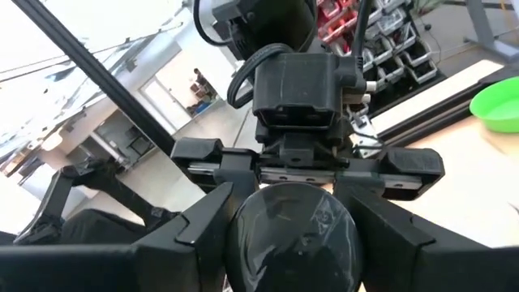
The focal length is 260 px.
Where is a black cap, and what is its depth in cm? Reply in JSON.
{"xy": [292, 236], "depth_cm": 7.7}
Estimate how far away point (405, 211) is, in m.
0.076
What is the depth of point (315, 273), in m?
0.072
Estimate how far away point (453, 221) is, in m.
0.412
